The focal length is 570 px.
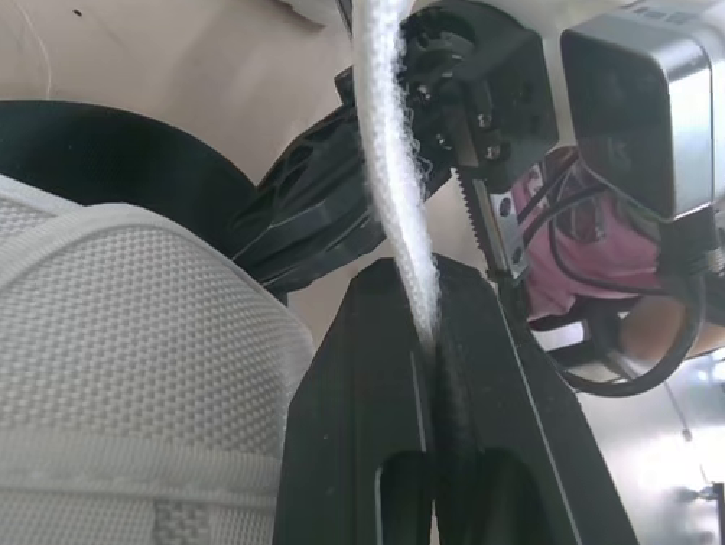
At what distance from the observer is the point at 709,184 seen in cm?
11.9

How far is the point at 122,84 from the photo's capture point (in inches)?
6.25

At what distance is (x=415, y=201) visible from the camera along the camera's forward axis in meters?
0.077

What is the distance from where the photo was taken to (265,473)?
0.081 meters

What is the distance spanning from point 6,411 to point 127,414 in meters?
0.015

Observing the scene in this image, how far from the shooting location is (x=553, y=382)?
6.4 centimetres

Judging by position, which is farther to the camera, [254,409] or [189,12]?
[189,12]

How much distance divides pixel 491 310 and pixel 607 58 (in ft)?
0.251

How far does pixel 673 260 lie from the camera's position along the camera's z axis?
15.7 cm

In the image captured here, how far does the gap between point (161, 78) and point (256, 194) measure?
0.058m

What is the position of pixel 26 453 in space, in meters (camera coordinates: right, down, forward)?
(-0.042, 0.023, 0.071)

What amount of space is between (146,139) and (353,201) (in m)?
0.053

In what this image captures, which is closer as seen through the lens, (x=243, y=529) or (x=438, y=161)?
(x=243, y=529)

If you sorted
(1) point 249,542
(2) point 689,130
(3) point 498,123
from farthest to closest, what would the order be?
(3) point 498,123 > (2) point 689,130 > (1) point 249,542

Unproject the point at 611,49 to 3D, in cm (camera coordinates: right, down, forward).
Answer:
(5.1, -4.5, 11.3)

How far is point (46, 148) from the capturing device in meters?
0.123

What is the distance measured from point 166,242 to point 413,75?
0.087 m

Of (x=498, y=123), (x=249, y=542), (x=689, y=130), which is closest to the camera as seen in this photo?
(x=249, y=542)

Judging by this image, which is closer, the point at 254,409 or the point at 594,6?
the point at 254,409

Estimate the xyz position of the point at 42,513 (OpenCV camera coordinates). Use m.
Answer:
(-0.039, 0.029, 0.069)

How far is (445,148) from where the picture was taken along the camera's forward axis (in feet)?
0.517

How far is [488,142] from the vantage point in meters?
0.149

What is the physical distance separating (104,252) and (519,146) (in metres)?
0.109
